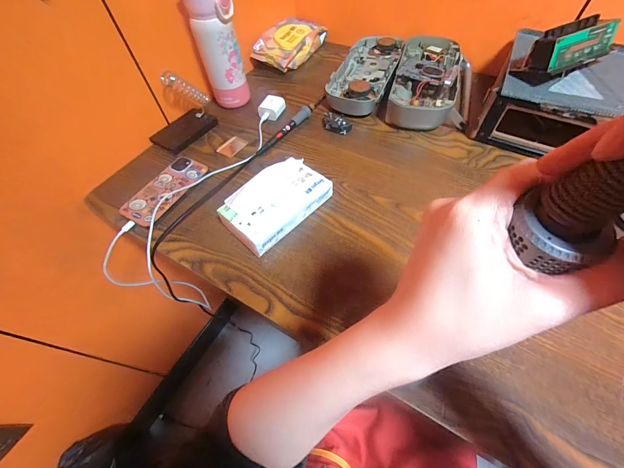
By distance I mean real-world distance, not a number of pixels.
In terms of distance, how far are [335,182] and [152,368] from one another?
0.869 metres

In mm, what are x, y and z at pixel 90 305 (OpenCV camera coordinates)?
(-507, 163, 632)

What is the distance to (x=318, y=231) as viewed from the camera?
40.9 centimetres

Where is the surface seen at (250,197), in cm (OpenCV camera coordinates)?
(-8.6, -5.1, 38.9)

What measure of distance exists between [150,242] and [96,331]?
477mm

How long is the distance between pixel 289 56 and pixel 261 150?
0.272m

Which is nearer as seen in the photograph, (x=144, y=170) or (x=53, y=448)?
(x=144, y=170)

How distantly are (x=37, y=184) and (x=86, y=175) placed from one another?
0.131 metres

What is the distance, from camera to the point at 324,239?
0.401 meters

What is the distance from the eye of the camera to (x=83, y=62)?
1.479 feet

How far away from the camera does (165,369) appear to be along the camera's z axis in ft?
3.032

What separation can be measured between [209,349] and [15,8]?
100.7cm

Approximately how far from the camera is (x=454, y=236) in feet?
0.412

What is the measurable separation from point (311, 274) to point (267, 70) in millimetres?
530

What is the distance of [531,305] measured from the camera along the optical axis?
11.4 cm

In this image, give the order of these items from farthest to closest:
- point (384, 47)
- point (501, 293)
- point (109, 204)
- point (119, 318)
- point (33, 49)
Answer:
point (119, 318), point (384, 47), point (109, 204), point (33, 49), point (501, 293)

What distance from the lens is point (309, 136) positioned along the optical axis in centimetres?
52.1

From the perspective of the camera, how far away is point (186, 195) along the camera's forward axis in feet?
1.460

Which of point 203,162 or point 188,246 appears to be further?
point 203,162

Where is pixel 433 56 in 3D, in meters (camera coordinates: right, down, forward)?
(0.257, -0.374, 0.583)

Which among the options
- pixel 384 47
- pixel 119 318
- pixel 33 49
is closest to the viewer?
pixel 33 49

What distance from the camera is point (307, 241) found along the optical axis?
0.400 metres

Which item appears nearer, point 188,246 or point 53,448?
point 188,246
